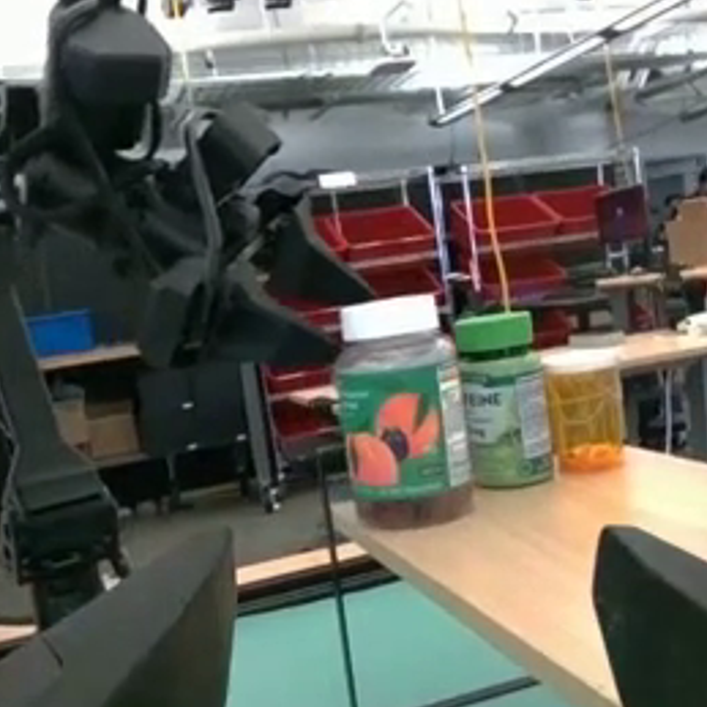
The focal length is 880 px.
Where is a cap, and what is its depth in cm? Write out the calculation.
Location: (394, 318)
Edges: (341, 324), (435, 312)
Span in pixels = sqrt((435 - 341)^2 + (324 - 312)^2) = 95 px
True span: about 5.1 cm
Distance = focal length * true span / span in pixels = 880 * 5.1 / 95 = 47.2 cm
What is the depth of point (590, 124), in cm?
531.6
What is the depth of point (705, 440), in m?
3.305
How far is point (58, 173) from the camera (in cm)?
50.2
